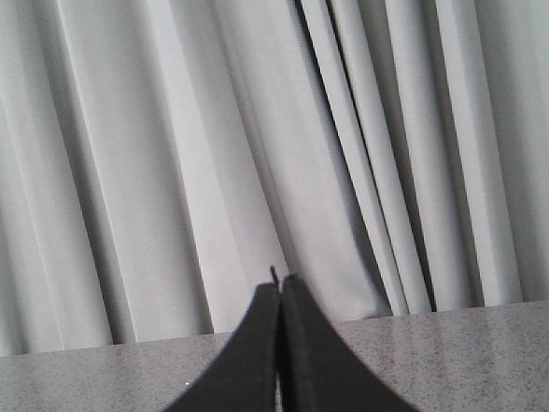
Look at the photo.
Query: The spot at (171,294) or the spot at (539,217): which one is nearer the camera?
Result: spot at (539,217)
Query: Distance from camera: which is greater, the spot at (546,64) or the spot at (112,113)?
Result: spot at (112,113)
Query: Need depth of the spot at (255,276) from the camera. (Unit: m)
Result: 0.607
